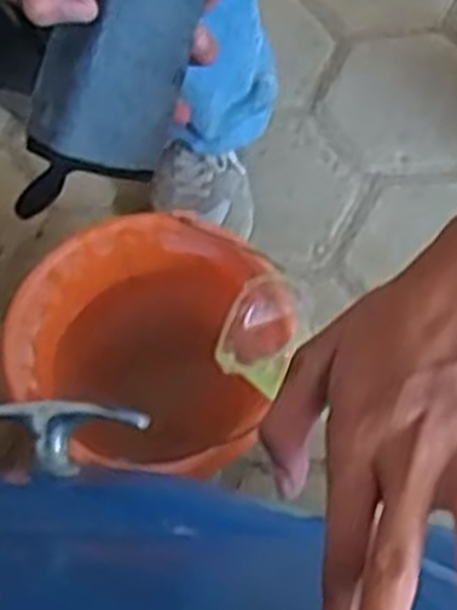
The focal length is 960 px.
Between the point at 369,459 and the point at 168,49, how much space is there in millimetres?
253

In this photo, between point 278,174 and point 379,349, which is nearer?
point 379,349

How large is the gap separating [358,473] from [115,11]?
9.86 inches

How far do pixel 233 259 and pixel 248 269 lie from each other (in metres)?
0.017

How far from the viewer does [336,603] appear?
34.1 centimetres

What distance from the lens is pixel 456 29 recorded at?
113.2 centimetres

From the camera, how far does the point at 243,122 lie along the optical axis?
0.986 meters

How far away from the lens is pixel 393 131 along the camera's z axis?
1.074 metres

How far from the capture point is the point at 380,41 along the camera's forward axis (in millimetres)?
1134

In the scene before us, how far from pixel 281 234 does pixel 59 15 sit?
588 mm

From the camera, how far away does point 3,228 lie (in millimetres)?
1053

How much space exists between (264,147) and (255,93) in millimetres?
95

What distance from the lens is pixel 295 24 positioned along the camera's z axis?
3.763 ft

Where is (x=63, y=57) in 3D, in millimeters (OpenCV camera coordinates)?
(-81, -122, 467)

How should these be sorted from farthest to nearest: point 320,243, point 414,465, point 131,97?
point 320,243 > point 131,97 > point 414,465

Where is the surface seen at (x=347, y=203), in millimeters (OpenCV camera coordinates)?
(129, -110, 1038)

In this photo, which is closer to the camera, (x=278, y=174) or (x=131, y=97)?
(x=131, y=97)

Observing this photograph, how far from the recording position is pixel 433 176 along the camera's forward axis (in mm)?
1045

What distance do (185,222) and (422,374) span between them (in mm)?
528

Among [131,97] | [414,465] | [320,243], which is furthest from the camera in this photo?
[320,243]

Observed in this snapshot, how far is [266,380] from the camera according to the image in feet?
2.530

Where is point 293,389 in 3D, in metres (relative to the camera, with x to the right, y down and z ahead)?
(0.026, 0.033, 0.388)
